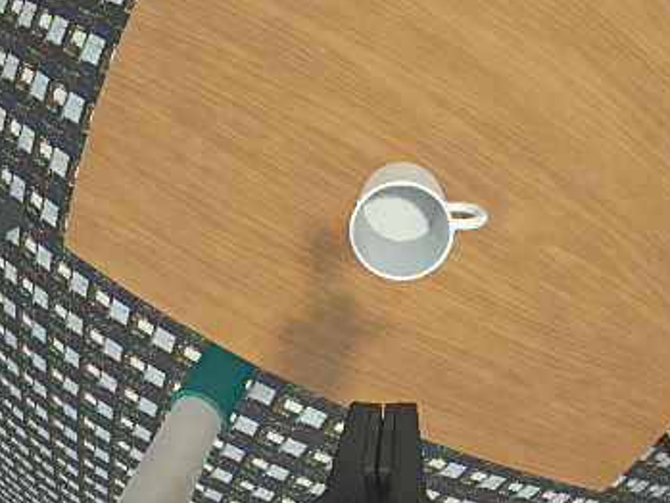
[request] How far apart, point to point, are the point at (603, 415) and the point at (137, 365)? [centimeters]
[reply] Roughly 163.1 cm.
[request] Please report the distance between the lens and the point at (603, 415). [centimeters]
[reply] Around 50.8 cm.
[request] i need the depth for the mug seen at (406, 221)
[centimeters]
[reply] I'd estimate 44.2 cm.
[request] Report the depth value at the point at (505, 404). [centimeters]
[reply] About 51.8 cm.
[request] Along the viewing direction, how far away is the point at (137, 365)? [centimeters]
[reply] About 157.9 cm from the camera.
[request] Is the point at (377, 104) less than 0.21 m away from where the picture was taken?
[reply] no
